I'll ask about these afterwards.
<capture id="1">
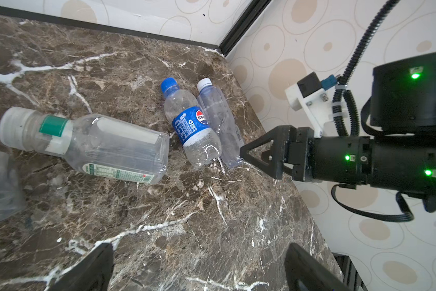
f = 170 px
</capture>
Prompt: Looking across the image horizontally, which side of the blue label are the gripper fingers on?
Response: Right

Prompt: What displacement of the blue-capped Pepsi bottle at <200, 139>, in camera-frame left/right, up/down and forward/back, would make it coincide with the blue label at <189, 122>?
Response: Left 1.7 cm, up 2.6 cm, forward 0.3 cm

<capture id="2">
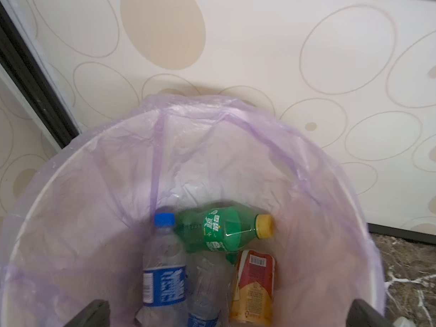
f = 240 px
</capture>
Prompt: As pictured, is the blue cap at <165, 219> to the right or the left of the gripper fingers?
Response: Left

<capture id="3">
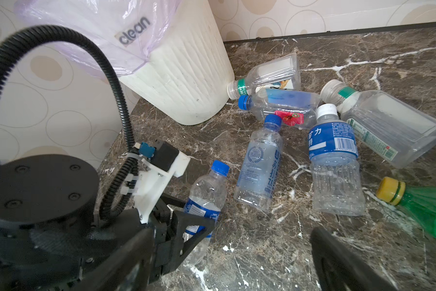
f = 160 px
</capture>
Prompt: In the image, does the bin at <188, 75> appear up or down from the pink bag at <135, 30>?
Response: Down

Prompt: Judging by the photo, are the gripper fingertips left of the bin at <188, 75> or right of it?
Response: Right

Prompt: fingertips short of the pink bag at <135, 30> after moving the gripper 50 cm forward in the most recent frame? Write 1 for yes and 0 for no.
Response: 0

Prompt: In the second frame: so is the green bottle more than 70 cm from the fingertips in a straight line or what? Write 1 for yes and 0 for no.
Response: 0

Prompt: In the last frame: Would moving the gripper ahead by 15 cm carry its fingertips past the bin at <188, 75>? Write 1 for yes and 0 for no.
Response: 0

